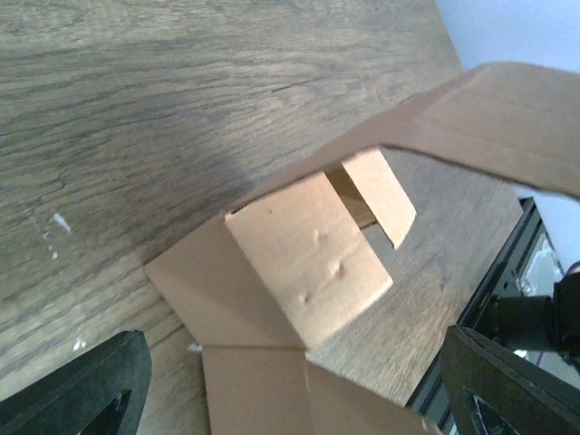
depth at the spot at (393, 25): 0.460 meters.
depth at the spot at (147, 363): 0.095 meters.
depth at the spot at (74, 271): 0.184 meters.
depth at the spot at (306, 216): 0.129 meters.
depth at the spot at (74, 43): 0.209 meters.
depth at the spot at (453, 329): 0.090 meters.
